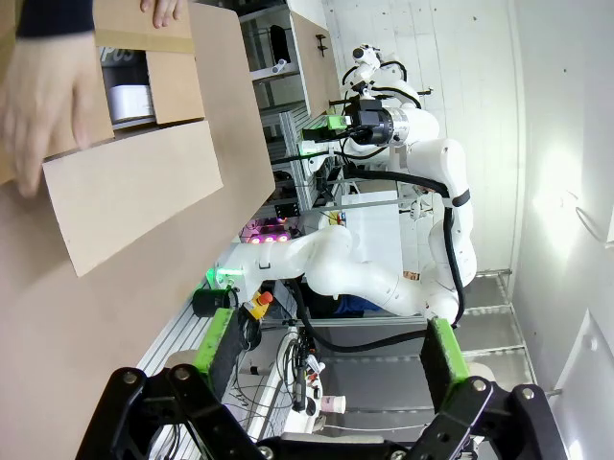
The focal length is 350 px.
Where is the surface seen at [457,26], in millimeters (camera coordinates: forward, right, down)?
(2626, 1403, -1952)

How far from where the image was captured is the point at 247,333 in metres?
1.14

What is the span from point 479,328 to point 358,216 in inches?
81.90

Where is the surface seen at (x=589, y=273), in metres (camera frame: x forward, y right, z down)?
(1.794, 1.916, 0.260)

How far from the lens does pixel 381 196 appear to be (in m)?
2.15

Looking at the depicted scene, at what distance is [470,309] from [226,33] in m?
3.54

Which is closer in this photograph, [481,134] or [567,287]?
[567,287]

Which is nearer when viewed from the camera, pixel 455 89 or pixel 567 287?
pixel 567 287

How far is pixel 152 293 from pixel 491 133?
134.06 inches

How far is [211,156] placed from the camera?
0.58m

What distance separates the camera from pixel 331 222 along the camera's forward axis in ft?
7.08

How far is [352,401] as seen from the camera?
277.8 centimetres

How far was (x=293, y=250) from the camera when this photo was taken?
0.95 m

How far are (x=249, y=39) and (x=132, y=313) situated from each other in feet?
9.58

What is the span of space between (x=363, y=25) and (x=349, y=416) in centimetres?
352.7

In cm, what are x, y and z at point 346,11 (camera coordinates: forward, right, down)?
(283.4, 38.2, -213.3)

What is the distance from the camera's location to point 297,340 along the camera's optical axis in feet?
4.20

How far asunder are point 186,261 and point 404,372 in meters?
2.77

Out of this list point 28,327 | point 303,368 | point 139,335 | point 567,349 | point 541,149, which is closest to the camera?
point 28,327

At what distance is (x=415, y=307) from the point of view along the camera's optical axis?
855 millimetres

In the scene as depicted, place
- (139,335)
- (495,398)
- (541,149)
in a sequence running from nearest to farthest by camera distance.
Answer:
(495,398)
(139,335)
(541,149)

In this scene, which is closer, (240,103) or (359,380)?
(240,103)

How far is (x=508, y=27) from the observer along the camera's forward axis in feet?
8.10
